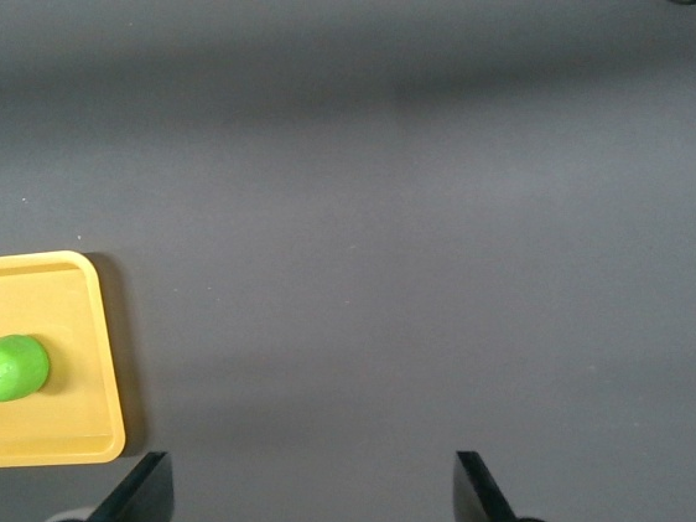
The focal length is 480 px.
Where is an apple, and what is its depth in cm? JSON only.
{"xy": [9, 368], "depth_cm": 54.3}
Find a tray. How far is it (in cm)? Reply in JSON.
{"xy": [84, 360], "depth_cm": 60.1}
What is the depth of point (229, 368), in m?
0.586
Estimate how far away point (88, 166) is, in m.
0.564
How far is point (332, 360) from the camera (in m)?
0.572
